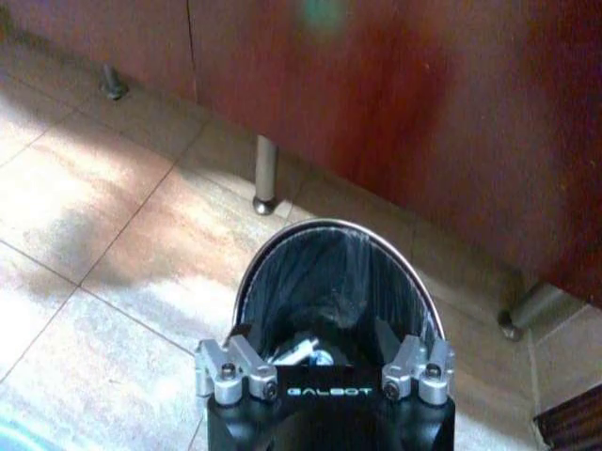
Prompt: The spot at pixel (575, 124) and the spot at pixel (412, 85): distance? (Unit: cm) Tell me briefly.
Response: It's about 21.3cm.

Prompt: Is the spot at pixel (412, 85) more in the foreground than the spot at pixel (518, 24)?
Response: nope

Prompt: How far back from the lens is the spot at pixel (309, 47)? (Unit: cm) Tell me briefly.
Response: Roughly 48.1cm from the viewpoint.

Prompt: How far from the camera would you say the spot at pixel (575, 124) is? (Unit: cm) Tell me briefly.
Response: 40.6cm.

